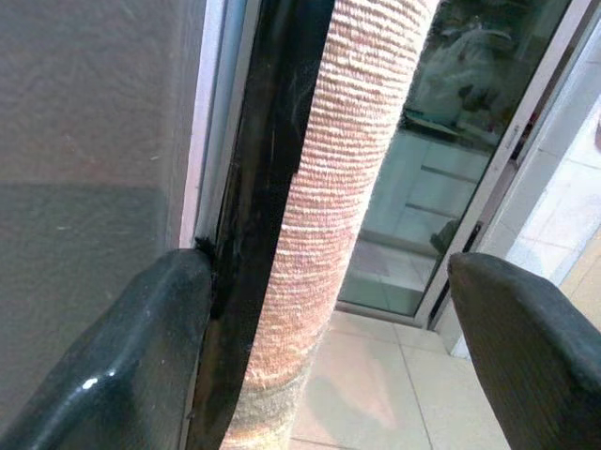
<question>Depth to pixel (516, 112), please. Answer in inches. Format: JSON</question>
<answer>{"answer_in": 44.8}</answer>
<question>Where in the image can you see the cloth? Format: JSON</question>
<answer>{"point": [348, 169]}</answer>
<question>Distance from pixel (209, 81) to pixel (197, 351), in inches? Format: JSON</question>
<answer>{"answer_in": 2.5}</answer>
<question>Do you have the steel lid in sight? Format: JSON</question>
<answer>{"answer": false}</answer>
